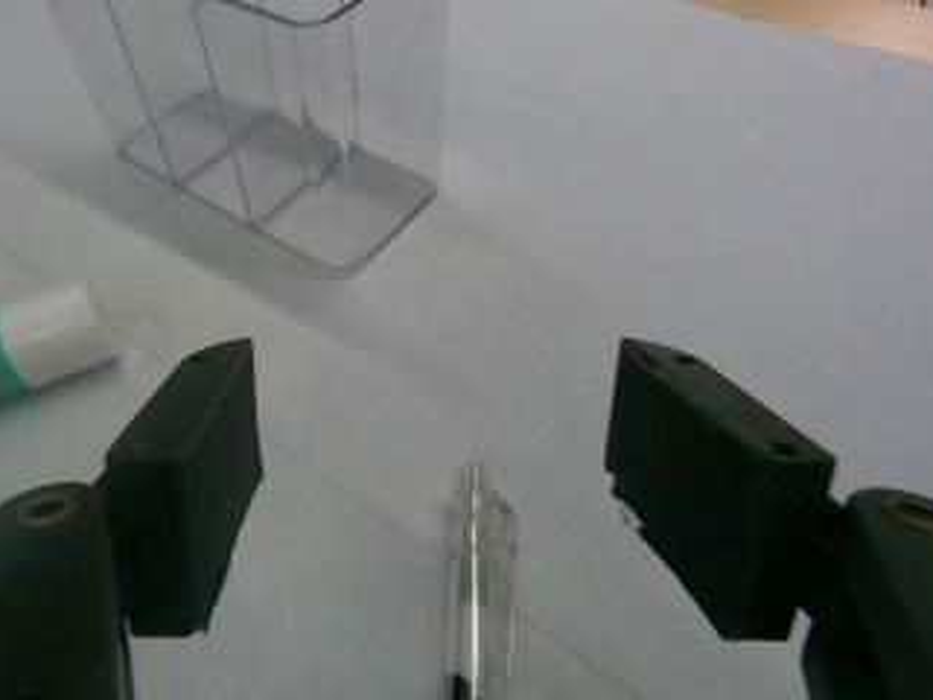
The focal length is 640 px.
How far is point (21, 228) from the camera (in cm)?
23.7
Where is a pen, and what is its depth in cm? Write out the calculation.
Position in the image: (485, 517)
Edges: (450, 578), (511, 580)
Span in pixels = √((511 − 450)² + (580 − 578)²) = 61 px
Real span ≈ 1.5 cm
Depth = focal length × real span / span in pixels = 640 × 1.5 / 61 = 15.7 cm
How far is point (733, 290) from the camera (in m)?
0.20
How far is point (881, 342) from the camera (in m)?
0.19
